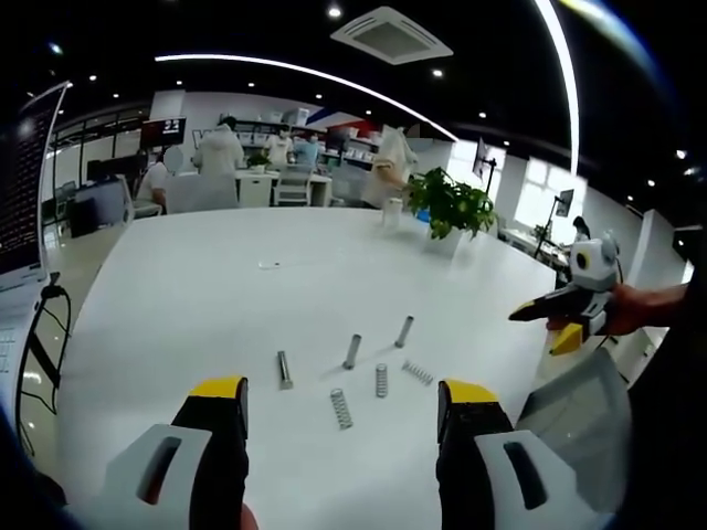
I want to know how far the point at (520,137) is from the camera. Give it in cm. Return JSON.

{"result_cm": 332.4}

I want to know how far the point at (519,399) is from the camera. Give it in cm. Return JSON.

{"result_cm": 27.7}

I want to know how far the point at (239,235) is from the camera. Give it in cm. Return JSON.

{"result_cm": 68.7}

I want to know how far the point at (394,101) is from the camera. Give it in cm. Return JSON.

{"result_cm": 390.0}

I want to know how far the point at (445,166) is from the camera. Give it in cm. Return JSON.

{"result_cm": 549.7}

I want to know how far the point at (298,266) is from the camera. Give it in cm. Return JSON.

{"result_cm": 56.9}

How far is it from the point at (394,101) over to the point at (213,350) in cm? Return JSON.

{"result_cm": 539.0}

